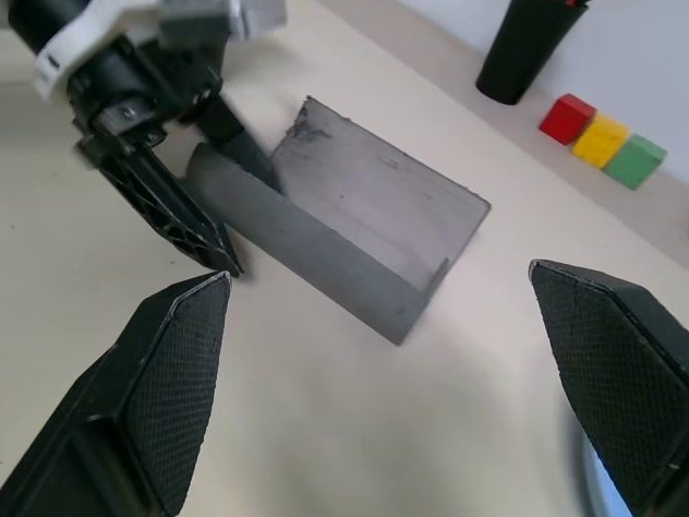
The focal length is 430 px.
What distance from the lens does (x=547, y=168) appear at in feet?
1.438

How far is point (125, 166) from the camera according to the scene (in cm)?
18.2

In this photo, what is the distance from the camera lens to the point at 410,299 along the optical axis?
21.4 cm

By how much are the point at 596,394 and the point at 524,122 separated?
49.3cm

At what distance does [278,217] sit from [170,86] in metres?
0.081

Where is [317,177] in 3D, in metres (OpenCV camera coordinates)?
(-0.018, -0.054, 0.287)

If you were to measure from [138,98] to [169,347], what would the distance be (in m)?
0.152

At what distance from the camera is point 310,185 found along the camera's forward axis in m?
0.285

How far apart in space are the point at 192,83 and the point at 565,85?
1.674 feet

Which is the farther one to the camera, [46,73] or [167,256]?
[167,256]

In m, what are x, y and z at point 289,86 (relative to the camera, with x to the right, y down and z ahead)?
(-0.050, -0.155, 0.387)

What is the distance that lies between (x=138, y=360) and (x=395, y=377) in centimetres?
16.7

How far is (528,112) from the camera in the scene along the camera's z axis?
526 millimetres

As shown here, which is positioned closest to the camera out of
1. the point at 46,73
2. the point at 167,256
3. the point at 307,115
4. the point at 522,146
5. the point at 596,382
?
the point at 596,382

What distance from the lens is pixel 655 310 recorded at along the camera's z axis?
2.77 inches

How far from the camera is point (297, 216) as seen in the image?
0.226 m

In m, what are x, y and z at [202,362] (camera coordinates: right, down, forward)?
(-0.027, 0.020, 0.082)

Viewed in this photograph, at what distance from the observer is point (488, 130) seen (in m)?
0.462

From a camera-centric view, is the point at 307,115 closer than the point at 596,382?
No

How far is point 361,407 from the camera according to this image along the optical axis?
0.648ft

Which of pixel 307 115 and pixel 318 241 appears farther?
pixel 307 115

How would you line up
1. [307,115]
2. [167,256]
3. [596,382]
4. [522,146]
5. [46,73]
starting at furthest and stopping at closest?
[522,146] → [307,115] → [167,256] → [46,73] → [596,382]

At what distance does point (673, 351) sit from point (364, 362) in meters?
0.161
